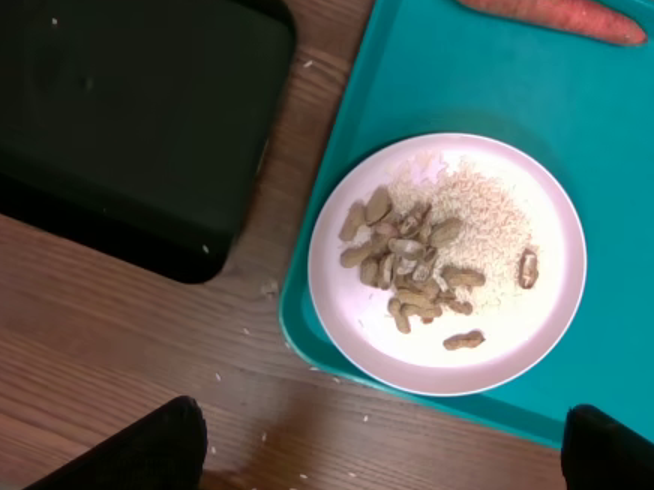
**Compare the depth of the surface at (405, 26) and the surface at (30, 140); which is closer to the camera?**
surface at (405, 26)

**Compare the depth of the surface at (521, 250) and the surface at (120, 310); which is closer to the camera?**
surface at (521, 250)

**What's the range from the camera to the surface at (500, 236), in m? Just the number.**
0.319

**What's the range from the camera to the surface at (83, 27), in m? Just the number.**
0.334

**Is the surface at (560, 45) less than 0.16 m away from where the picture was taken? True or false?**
False

